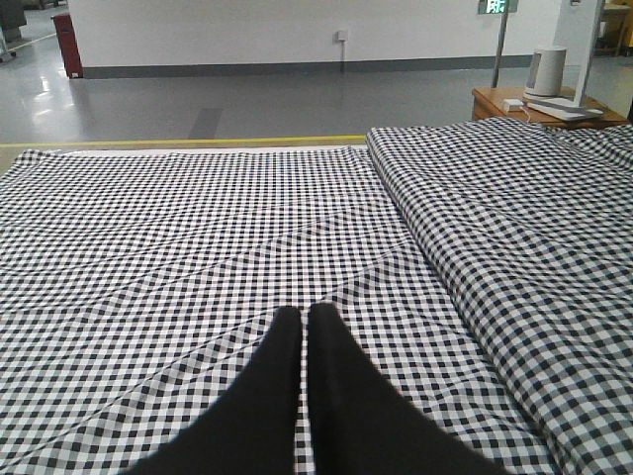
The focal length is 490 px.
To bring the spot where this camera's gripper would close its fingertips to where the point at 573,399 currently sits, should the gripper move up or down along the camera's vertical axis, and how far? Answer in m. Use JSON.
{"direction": "down", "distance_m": 0.176}

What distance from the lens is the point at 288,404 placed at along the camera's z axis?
76 millimetres

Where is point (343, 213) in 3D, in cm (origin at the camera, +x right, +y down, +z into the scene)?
(8.7, -1.0, 113.1)

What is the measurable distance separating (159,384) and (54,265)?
43.7 centimetres

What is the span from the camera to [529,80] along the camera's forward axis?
1962 millimetres

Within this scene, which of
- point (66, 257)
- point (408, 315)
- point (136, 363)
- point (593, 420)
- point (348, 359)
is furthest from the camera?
point (66, 257)

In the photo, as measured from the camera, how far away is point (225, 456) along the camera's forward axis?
0.06 metres

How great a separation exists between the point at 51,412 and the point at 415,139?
1.07 meters

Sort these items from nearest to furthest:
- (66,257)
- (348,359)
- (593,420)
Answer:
(348,359) < (593,420) < (66,257)

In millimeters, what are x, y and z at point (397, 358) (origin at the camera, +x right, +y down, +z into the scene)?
(135, 210, 730)

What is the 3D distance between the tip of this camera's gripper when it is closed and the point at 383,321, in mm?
709

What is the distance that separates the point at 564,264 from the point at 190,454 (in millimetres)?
841

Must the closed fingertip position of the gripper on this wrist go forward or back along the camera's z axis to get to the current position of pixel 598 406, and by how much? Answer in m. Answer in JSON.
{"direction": "forward", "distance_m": 0.423}

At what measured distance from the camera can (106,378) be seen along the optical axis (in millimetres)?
703

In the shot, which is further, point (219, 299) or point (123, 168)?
point (123, 168)

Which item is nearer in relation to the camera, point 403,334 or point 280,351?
point 280,351

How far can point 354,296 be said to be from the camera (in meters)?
0.86

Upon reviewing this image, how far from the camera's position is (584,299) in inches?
27.48

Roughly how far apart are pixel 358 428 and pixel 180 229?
106.5 cm

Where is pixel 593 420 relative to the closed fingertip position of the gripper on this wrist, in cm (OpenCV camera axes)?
(31.0, 18.8, 41.2)

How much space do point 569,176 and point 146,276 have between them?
35.71 inches

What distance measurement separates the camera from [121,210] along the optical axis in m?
1.18

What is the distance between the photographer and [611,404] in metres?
0.54

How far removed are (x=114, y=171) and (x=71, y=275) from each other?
0.52 m

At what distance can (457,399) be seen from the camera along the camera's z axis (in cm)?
65.7

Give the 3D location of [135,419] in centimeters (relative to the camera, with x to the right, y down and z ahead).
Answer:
(-22.0, 26.0, 63.7)

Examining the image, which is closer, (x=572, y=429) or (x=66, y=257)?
(x=572, y=429)
